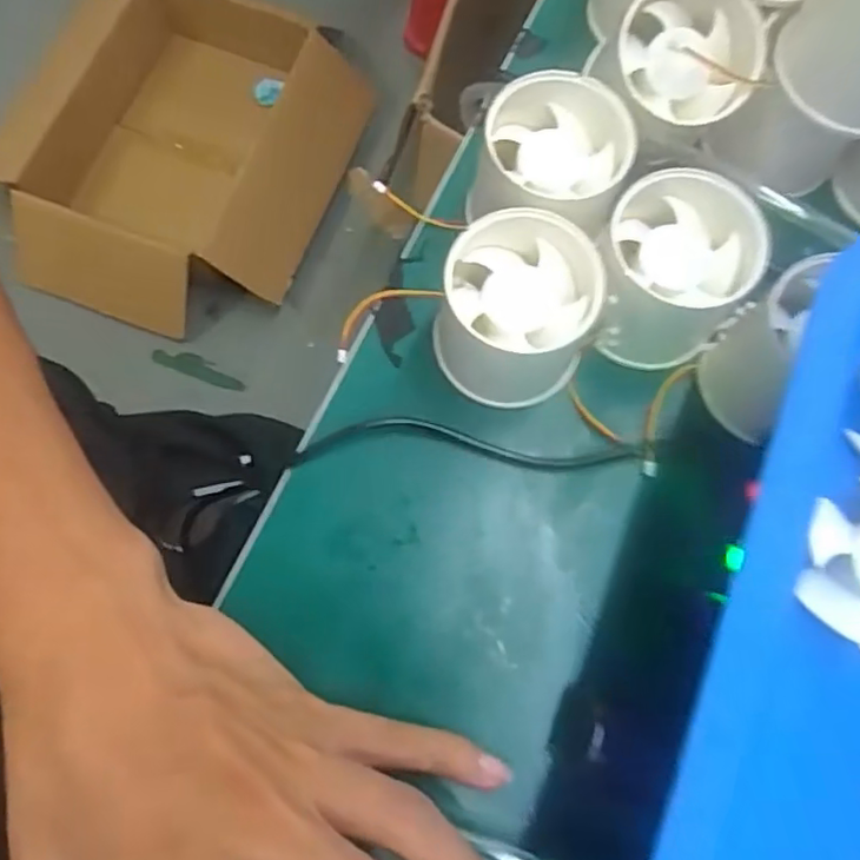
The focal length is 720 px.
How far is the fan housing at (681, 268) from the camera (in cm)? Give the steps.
Edges: (674, 167), (674, 367)
Physical size ≈ 7.2 cm
Apparent size = 367 − 167 = 200 px
Distance from the camera = focal length × physical size / apparent size = 720 × 7.2 / 200 = 25.9 cm
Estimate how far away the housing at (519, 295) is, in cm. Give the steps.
Edges: (519, 207), (519, 407)
Physical size ≈ 7.1 cm
Apparent size = 407 − 207 = 200 px
Distance from the camera = focal length × physical size / apparent size = 720 × 7.1 / 200 = 25.6 cm
